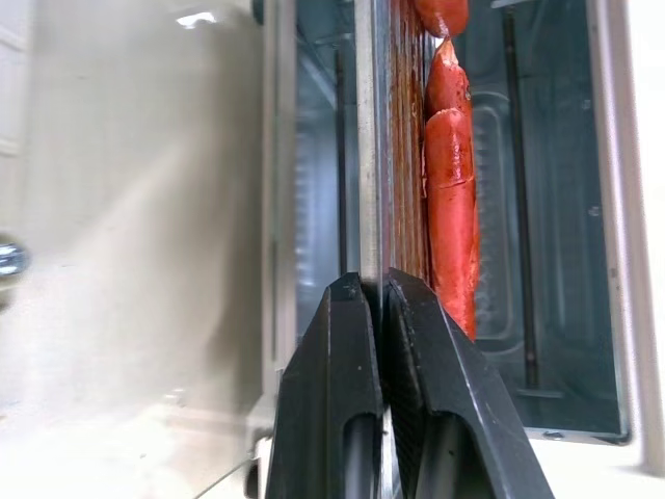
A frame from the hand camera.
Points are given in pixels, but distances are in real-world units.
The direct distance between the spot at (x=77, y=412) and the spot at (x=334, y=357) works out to 12.8 cm.
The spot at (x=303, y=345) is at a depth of 6.9 cm.
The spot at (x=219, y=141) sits 23.3 cm from the camera.
